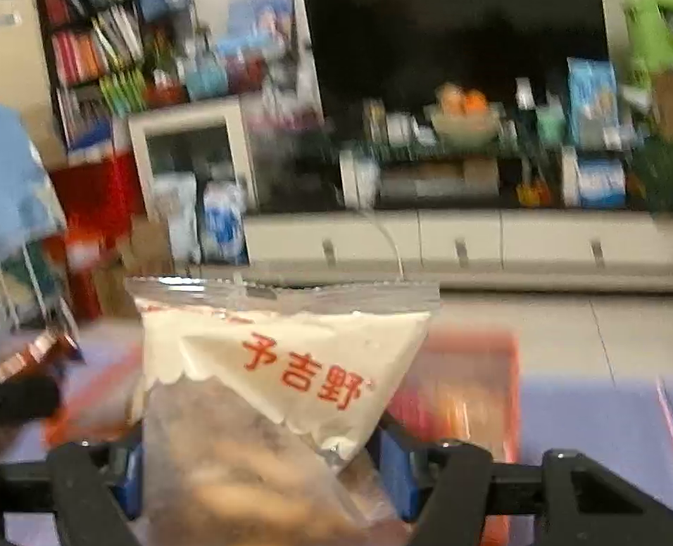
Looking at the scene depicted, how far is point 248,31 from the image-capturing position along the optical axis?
202.8cm

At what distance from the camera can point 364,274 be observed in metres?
1.628

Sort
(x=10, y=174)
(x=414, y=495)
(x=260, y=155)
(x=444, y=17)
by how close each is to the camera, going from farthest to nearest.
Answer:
(x=260, y=155) → (x=444, y=17) → (x=10, y=174) → (x=414, y=495)

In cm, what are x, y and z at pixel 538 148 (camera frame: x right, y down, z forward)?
(59.8, -36.4, 143.9)

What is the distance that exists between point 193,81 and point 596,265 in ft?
4.719

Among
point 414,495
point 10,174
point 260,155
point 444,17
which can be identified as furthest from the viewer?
point 260,155

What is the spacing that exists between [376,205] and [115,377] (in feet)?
4.230

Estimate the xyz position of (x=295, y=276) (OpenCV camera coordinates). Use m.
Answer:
(-0.133, 0.010, 1.703)

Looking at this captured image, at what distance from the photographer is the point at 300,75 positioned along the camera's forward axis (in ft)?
6.329

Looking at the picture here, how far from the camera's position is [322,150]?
5.497ft

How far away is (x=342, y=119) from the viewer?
5.800ft

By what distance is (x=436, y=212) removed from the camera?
1501mm

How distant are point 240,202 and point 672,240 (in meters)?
1.390

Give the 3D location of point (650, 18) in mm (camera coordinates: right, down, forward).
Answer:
(1071, -844, 1373)

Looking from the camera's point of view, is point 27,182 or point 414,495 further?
point 27,182

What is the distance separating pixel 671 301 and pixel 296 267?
1.204 metres

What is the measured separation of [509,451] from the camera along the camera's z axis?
252 millimetres

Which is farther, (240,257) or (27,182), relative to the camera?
(240,257)

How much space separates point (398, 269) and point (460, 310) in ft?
0.755

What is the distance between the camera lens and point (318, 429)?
110 mm

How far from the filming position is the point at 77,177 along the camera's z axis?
1.793m
